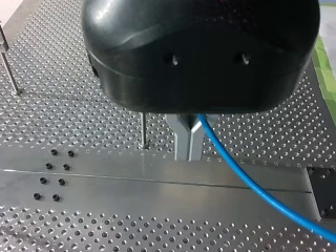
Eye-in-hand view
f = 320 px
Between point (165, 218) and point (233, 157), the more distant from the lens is point (233, 157).
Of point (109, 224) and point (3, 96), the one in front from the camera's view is point (109, 224).
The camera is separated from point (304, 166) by fifty-seven centimetres.
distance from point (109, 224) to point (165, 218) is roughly nine centimetres
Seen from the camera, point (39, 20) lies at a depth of eighty-eight centimetres.
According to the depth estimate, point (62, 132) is sixty centimetres from the camera.
